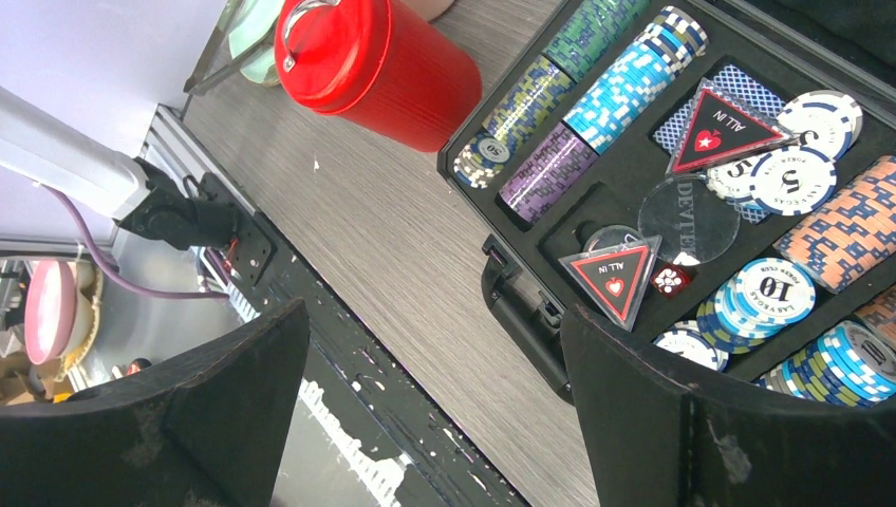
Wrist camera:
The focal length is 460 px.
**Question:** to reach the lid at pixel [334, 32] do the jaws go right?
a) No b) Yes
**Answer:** a) No

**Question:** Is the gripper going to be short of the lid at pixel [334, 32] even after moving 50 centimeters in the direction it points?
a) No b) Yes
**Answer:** a) No

